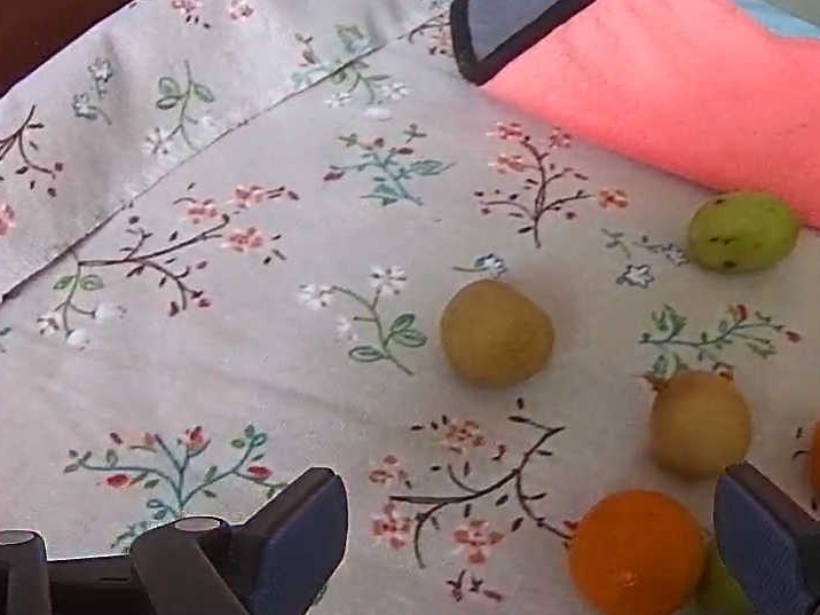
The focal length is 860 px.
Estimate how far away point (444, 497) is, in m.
0.21
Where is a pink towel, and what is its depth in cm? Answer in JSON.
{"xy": [645, 62], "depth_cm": 30.7}
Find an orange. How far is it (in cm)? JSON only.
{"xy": [638, 548], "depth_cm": 18.3}
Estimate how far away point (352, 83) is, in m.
0.32
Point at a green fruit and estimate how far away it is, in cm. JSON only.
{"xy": [740, 233], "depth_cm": 26.4}
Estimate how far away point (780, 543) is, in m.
0.11
